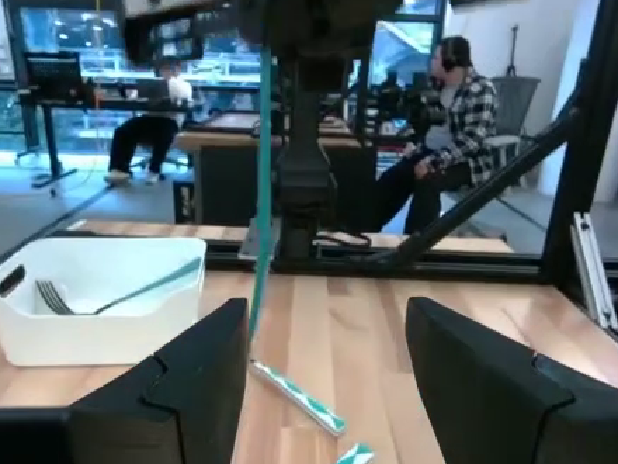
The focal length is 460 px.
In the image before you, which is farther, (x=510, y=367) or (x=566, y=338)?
(x=566, y=338)

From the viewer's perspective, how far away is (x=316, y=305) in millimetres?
555

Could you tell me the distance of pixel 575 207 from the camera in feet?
1.985

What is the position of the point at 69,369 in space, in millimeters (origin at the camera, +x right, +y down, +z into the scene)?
(-224, 128, 410)

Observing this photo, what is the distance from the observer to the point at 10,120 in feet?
13.467

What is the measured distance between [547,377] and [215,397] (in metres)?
0.051

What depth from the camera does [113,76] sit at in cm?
366.7

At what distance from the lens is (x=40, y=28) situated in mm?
3920

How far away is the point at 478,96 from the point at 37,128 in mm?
3891

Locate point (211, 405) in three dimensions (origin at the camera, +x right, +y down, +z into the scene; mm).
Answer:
(-15, 27, 71)

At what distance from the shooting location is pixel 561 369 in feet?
0.235

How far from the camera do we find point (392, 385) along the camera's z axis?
0.420m

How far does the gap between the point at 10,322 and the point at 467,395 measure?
16.83 inches

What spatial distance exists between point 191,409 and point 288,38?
17.5cm

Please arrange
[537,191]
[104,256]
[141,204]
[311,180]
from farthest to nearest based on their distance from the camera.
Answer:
[537,191]
[141,204]
[311,180]
[104,256]

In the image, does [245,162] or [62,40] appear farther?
[62,40]

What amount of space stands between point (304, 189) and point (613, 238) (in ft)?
10.990

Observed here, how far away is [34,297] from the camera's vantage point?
469 mm

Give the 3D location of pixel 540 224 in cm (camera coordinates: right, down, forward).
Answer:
(170.3, -5.6, 343.6)

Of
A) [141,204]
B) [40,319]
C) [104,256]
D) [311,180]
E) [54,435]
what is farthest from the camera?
[141,204]

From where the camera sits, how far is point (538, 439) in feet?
0.201

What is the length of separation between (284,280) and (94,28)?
4.217 metres
